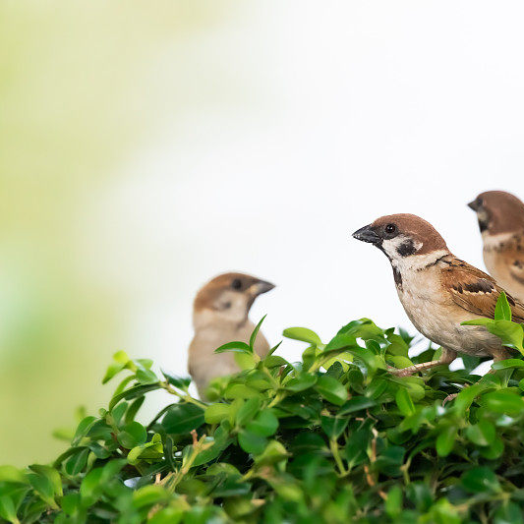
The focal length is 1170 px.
The depth at the sparrow at <442, 291> is 389 mm.
